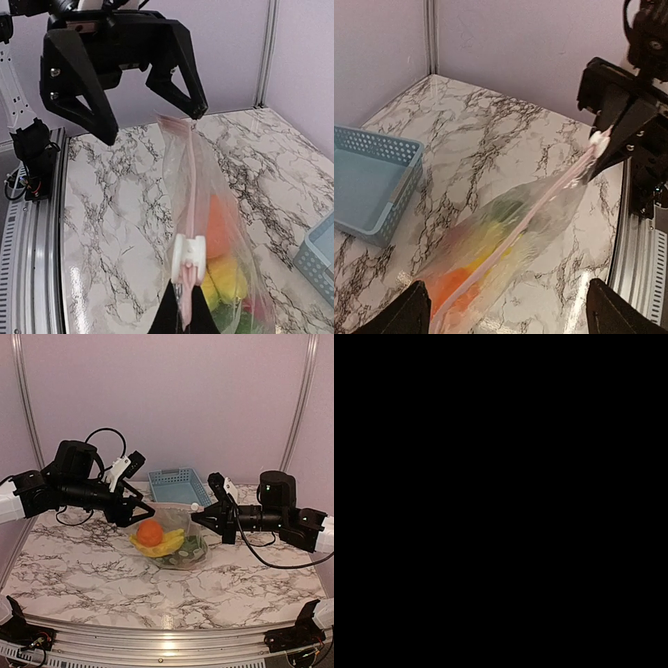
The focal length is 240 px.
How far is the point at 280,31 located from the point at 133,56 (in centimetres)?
73.8

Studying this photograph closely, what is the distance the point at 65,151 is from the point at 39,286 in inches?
15.58

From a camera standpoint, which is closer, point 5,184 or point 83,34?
point 83,34

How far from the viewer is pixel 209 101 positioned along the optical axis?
32.88 inches

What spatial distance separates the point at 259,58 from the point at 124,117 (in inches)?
20.87

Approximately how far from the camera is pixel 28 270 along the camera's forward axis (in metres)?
0.367

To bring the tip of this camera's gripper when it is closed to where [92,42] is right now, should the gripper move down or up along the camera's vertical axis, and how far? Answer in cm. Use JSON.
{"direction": "up", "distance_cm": 14.3}

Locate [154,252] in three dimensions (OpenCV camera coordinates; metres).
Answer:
(-0.022, 0.150, 0.404)

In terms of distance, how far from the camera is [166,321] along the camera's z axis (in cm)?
6.2

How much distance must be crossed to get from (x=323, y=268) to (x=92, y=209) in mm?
441

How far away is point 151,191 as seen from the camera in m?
0.517

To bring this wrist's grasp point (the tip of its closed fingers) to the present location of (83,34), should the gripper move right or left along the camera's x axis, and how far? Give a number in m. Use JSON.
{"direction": "left", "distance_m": 0.067}

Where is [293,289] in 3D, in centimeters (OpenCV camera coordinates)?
(21.2, 20.7, 32.9)

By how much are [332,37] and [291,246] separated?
1.826 ft

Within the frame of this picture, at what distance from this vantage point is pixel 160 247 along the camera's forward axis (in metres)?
0.413

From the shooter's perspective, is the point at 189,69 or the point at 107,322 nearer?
the point at 189,69

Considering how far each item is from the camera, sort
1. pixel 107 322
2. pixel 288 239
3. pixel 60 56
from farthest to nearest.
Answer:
1. pixel 288 239
2. pixel 107 322
3. pixel 60 56

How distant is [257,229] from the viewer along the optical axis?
1.409 ft

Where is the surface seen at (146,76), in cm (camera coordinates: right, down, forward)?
(-6.5, -27.9, 70.9)

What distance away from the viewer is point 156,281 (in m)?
0.362

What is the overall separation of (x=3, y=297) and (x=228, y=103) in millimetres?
892

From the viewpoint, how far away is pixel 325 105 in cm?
57.2

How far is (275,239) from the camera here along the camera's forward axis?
1.339 feet

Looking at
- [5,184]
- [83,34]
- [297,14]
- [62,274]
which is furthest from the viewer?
[297,14]

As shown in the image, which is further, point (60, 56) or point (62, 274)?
point (62, 274)

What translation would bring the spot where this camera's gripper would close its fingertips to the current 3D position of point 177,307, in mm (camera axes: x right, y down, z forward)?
(-1, -5, -25)

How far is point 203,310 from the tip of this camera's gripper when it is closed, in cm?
2.9
